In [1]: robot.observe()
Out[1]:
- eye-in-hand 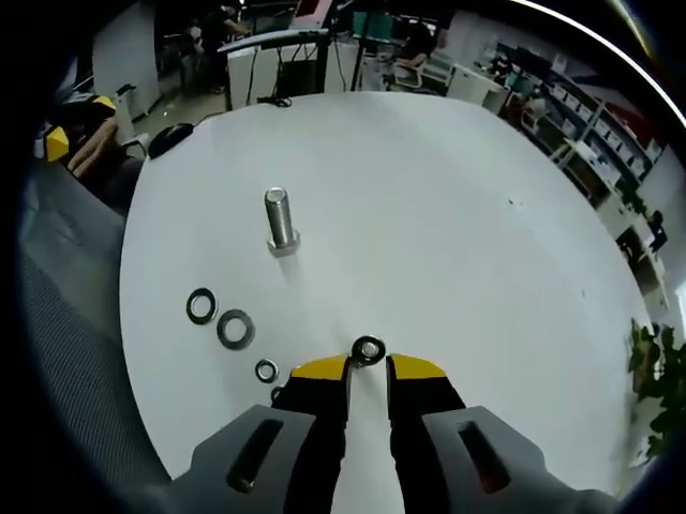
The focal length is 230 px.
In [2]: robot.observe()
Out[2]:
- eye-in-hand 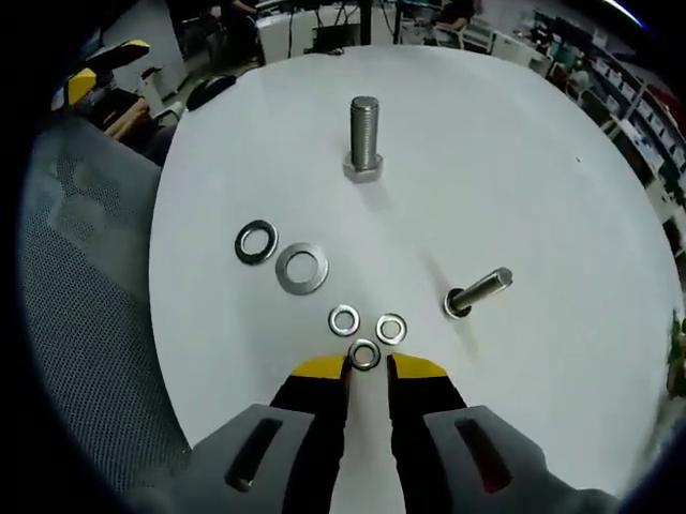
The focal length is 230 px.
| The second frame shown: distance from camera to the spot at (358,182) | 18 cm |
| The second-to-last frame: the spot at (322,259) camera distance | 22 cm |
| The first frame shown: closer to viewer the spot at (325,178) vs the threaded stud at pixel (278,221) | the threaded stud at pixel (278,221) |
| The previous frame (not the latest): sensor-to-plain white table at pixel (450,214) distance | 28 cm |
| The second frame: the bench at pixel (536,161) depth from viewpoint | 20 cm |
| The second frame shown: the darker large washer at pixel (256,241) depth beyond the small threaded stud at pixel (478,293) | 5 cm |
